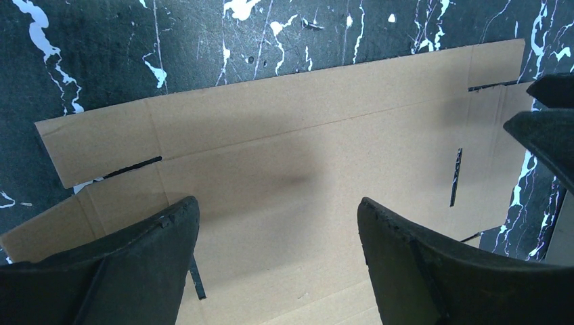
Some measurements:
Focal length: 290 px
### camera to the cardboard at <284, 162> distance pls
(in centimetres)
Somewhere near 16.2 centimetres.

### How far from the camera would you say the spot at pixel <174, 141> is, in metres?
Depth: 0.136 metres.

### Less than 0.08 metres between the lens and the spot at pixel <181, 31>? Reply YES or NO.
NO

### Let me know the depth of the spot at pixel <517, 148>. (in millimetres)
236 millimetres from the camera.

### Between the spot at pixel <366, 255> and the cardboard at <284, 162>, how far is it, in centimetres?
My estimate is 6.4 centimetres.

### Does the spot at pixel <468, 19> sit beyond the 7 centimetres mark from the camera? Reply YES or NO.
YES

